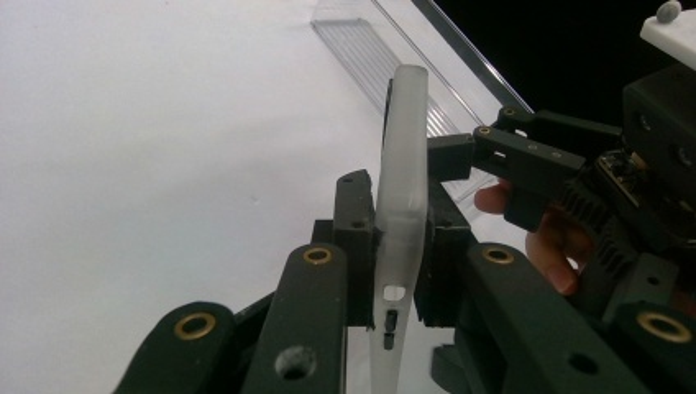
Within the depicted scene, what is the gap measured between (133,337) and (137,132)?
0.13 m

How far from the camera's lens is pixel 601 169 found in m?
0.15

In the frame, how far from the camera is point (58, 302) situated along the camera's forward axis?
0.17m

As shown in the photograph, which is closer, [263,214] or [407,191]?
[407,191]

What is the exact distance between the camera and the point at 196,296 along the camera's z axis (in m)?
0.19

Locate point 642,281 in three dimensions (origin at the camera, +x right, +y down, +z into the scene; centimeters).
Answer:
(7.8, 2.2, 9.2)

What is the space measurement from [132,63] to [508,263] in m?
0.28

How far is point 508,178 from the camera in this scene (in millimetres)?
169

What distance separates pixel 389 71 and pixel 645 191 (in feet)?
0.99

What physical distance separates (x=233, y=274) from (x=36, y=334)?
0.09m

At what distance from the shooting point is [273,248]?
0.749 feet

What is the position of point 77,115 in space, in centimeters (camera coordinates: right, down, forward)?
(-16.4, -4.9, 21.5)

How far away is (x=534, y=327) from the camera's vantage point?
53mm

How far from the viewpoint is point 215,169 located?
0.24 m

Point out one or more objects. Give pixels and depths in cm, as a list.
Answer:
- case (401, 179): 8.3 cm

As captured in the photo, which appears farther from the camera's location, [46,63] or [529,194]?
[46,63]

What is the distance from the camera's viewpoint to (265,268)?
0.22 meters

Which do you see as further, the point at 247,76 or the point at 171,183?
the point at 247,76
